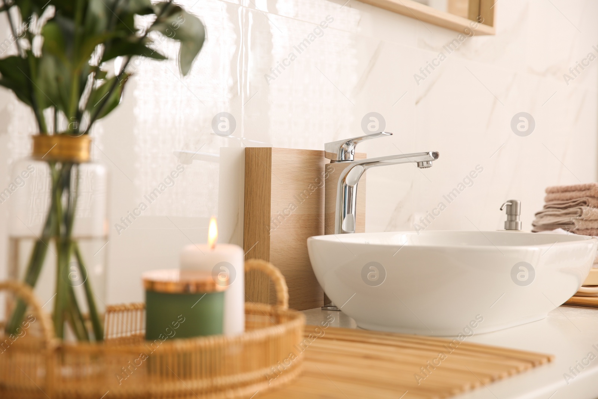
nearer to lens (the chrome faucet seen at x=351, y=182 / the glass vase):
glass vase
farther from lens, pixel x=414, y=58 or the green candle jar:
pixel x=414, y=58
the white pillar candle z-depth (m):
1.00
